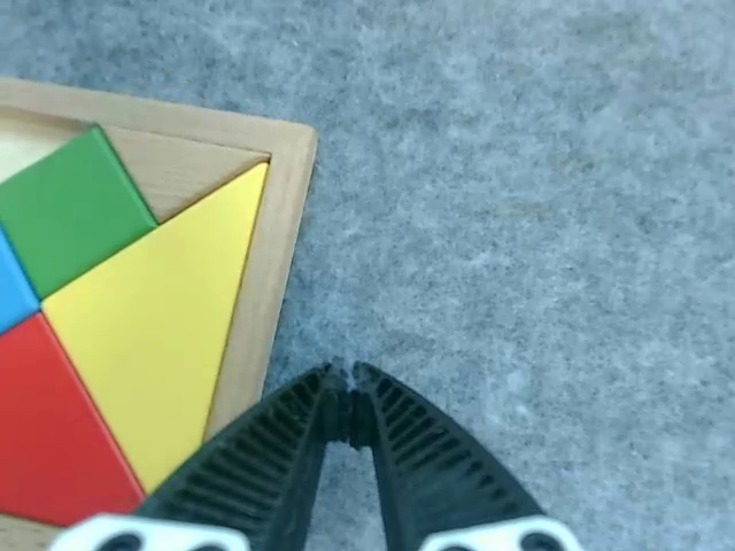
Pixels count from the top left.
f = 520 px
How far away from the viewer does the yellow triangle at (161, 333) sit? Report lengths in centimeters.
approx. 13.1 centimetres

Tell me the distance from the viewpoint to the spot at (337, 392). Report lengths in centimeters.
approx. 11.3 centimetres

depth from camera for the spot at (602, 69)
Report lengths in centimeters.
approx. 15.3 centimetres

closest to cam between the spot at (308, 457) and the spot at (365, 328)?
the spot at (308, 457)

